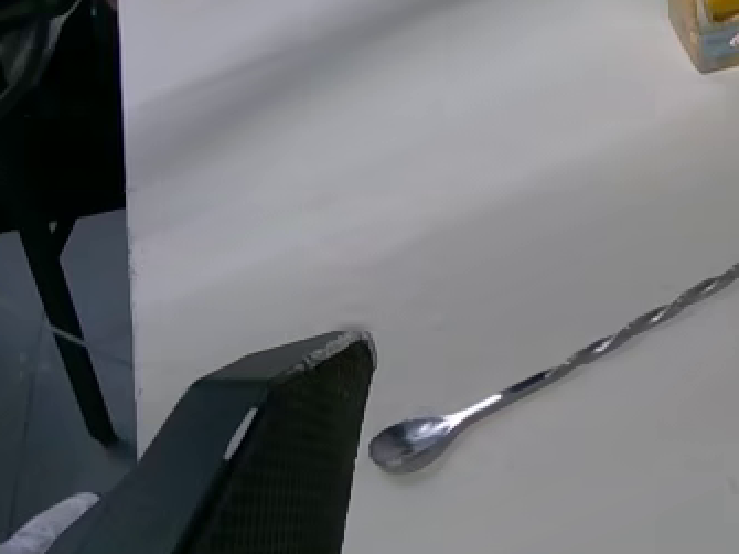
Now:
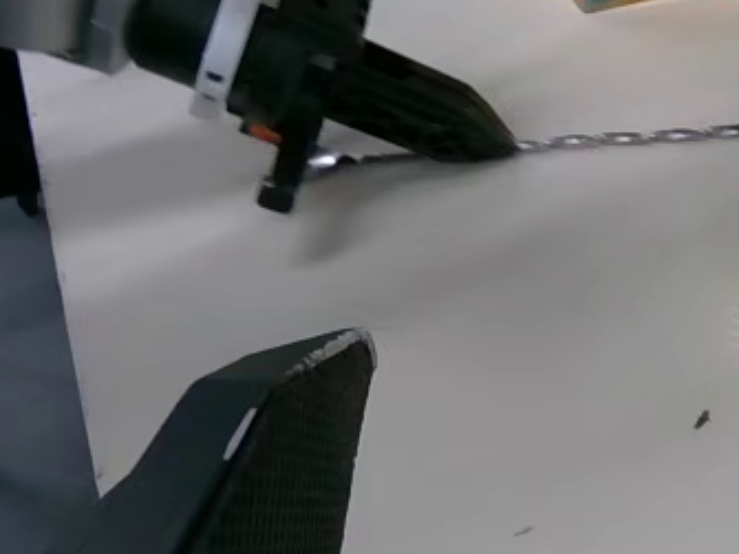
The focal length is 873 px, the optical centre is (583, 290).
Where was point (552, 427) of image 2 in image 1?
out of view
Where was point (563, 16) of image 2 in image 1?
[677, 76]
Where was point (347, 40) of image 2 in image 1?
moved
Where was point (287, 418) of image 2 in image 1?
on the gripper
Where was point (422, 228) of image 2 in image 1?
[503, 349]
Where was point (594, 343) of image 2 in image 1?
[687, 519]
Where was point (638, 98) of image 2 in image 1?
out of view
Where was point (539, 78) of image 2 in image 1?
[645, 156]
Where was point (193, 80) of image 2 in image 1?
moved
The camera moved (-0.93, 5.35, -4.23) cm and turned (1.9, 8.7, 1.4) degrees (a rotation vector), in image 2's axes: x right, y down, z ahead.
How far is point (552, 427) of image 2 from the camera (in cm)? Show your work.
In image 1: out of view, so can't triangulate
Depth by eye: about 25.8 cm
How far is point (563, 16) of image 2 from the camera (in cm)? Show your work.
In image 1: (677, 76)
Lens distortion: small
With the camera's turn undone = (677, 76) rotated by (-1.9, -8.7, -1.4) degrees = (539, 107)
Shift in y = 107 - 16 = 91 px
Pixels from centre = 107 - 290 = -183 px
Depth = (focal length * move down - pixels from centre * move ahead) / shift = (873 * 5.35 - (-183) * (-4.23)) / 91 = (4670.55 - 774.09) / 91 = 3896.46 / 91 = 42.8 cm
